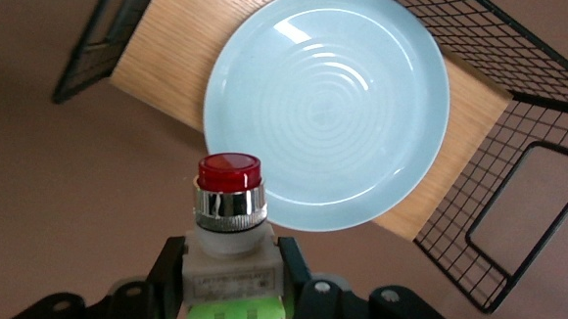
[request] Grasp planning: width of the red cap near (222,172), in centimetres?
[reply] 2.2 cm
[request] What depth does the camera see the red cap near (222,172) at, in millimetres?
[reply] 133 mm
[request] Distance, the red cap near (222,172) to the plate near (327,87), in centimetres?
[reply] 17.3 cm
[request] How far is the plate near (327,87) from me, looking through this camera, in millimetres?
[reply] 288 mm
